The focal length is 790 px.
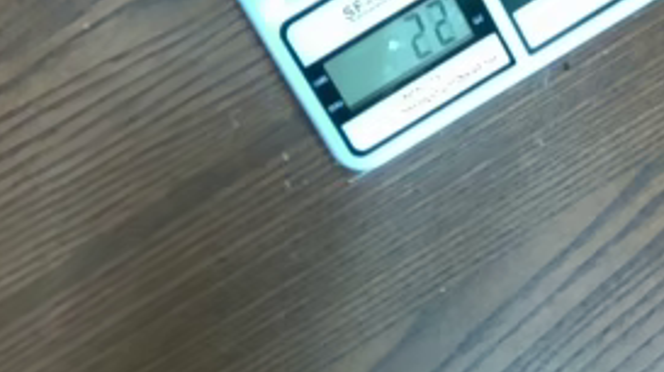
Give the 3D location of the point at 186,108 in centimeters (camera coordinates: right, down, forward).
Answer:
(-5.5, -3.0, 30.0)

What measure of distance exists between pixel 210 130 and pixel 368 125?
0.200 feet

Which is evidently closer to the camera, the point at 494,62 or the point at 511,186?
the point at 494,62

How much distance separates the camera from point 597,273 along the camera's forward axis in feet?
1.028

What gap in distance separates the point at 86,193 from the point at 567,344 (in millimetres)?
198

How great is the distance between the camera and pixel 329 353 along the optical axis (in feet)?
1.034

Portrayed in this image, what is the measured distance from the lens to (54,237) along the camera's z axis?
306 millimetres

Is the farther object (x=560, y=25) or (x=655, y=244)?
(x=655, y=244)

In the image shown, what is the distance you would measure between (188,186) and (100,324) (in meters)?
0.064

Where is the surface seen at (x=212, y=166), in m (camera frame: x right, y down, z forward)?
(-0.045, -0.008, 0.304)

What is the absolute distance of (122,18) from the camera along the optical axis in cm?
29.5

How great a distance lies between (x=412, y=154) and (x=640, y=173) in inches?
3.61

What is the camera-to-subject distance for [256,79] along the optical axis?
299mm

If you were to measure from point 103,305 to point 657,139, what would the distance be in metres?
0.226

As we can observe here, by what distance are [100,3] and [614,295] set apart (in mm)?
229

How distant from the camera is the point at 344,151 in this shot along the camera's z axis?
28.9cm

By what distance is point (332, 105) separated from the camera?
0.284m

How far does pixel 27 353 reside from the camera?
312 millimetres

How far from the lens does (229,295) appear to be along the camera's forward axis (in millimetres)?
311

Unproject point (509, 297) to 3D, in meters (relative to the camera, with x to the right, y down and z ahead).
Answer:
(0.071, 0.044, 0.314)

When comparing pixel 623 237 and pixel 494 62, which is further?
pixel 623 237
